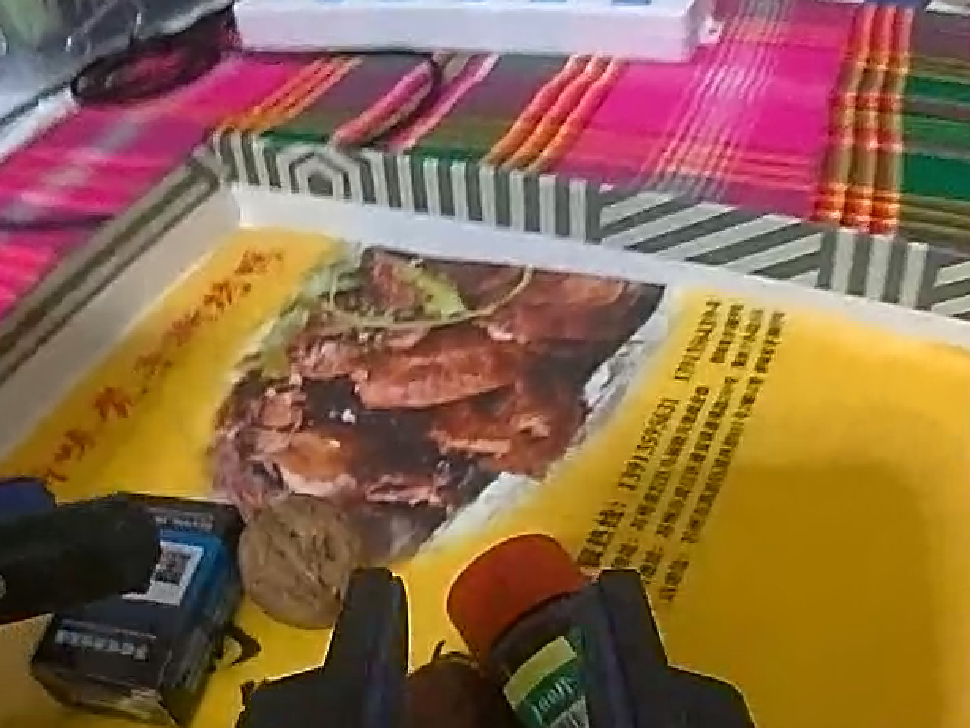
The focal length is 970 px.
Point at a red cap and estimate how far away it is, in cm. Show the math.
Position in the image: (512, 577)
Opposite edges: (455, 625), (564, 546)
Size in pixels = √((564 − 455)² + (625 − 546)²) = 135 px
Real size ≈ 2.6 cm
Depth = focal length × real size ÷ size in pixels = 970 × 2.6 ÷ 135 = 18.7 cm
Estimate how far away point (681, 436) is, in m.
0.243
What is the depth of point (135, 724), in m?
0.196
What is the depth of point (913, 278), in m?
0.247
